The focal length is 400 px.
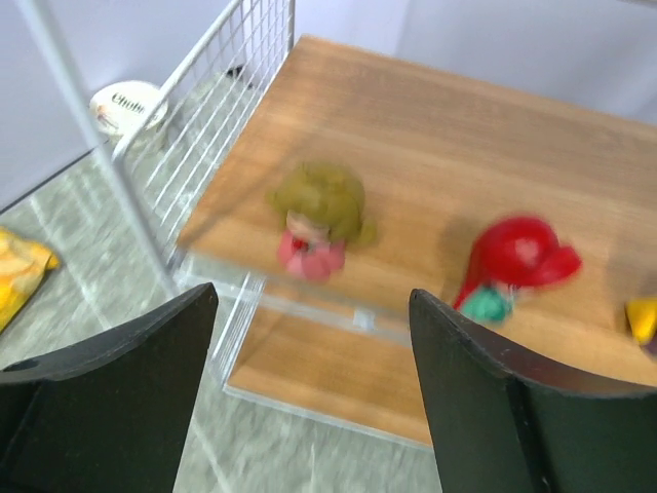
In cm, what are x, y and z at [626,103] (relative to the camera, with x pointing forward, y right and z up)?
(39.4, 29.7, 14.5)

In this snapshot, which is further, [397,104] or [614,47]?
[614,47]

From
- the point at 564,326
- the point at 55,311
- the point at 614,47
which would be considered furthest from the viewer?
the point at 55,311

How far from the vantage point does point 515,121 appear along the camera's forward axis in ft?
0.844

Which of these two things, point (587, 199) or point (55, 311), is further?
point (55, 311)

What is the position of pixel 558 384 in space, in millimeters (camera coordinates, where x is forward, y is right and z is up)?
(64, 37, -22)

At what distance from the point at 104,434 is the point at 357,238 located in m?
0.126

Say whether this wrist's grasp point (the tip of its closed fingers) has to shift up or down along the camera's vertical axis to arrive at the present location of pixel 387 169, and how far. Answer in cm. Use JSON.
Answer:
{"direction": "up", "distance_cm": 6.2}

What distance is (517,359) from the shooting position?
0.082 metres

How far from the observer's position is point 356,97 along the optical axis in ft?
0.840

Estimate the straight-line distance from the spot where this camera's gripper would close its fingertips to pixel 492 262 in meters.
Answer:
0.071

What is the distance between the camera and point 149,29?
19.66 inches

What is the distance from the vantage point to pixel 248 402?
391 millimetres

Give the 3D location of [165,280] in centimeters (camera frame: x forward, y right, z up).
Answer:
(19.4, -7.8, -1.5)

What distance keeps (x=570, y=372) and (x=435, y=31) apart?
17.98 inches

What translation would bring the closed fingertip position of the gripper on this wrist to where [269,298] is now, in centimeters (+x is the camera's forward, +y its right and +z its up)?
(4.2, -2.1, -0.6)

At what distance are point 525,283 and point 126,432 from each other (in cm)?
13.4

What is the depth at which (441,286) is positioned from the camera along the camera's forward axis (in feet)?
0.625

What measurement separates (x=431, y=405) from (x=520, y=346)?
1.45 inches

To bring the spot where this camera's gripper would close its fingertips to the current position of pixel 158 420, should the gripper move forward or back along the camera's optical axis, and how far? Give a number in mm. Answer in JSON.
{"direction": "back", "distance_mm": 47}

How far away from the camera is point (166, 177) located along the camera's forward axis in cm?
51.6

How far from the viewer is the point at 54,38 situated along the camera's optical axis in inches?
3.65

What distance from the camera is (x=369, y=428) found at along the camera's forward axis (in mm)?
381

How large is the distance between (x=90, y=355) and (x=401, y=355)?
36.7cm

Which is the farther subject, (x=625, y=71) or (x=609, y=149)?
(x=625, y=71)

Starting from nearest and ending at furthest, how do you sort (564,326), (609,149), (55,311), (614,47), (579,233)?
(564,326)
(579,233)
(609,149)
(614,47)
(55,311)

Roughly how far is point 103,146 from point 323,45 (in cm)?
20.8
